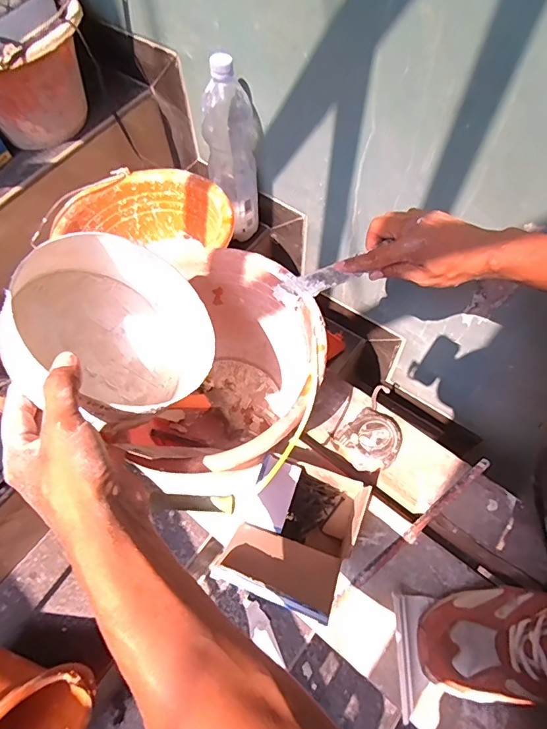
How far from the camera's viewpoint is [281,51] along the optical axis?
2.010ft

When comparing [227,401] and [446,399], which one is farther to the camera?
[446,399]

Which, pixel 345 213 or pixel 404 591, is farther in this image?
pixel 345 213

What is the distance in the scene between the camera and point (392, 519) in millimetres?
598

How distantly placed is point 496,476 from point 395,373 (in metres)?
0.377

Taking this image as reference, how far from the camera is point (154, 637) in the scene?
249 millimetres

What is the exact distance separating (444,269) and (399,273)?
0.182 ft

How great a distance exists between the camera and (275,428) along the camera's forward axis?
0.444m

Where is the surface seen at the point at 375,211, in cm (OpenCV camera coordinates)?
(16.4, -24.7, 72.0)

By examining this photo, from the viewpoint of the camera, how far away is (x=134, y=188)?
721mm

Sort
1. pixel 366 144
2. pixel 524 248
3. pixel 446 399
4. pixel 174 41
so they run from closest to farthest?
pixel 524 248, pixel 366 144, pixel 174 41, pixel 446 399

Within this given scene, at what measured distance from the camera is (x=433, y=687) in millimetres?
506

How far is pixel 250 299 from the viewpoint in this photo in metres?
0.608

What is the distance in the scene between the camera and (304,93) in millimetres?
644

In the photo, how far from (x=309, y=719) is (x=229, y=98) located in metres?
0.743

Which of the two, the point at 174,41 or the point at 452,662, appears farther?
the point at 174,41

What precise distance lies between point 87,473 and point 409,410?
992 millimetres

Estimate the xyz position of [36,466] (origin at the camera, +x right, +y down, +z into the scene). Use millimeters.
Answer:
(-157, 67, 296)

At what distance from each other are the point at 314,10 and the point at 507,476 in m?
1.044

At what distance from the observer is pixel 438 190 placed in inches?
24.60

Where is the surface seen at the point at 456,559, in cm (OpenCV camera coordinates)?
(23.4, 25.0, 57.2)

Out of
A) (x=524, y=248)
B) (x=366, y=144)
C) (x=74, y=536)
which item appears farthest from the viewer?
(x=366, y=144)

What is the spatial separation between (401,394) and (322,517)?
61.7 cm
